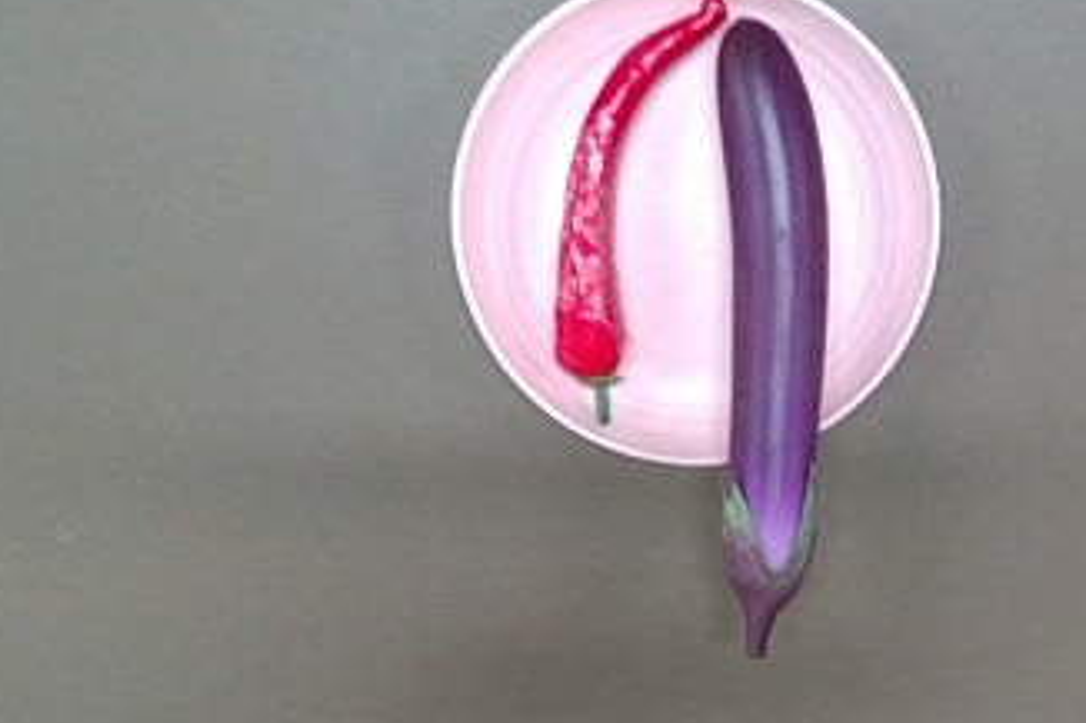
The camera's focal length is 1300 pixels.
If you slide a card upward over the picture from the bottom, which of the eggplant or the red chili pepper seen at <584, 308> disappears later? The eggplant
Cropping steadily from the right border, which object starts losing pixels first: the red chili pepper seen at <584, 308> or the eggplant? The eggplant
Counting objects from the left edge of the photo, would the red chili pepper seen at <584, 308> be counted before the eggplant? Yes
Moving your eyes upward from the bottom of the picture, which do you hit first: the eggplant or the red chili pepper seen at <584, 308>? The red chili pepper
